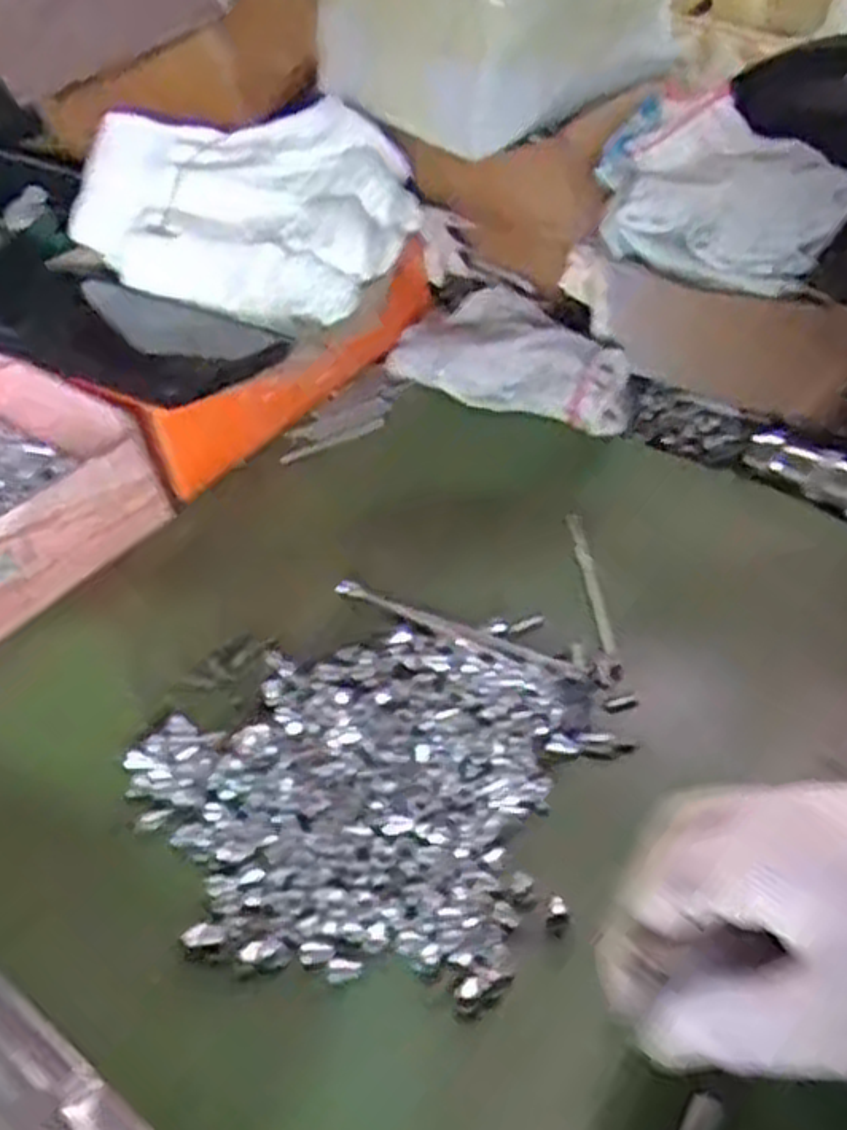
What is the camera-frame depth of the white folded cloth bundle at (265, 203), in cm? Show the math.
Edge pixels: (69, 216), (421, 216)
Real size across the line of sight ~ 17.4 cm
Apparent size = 421 - 69 = 352 px
Focal length ~ 1120 px
Distance from the camera = focal length * real size / apparent size = 1120 * 17.4 / 352 = 55.4 cm
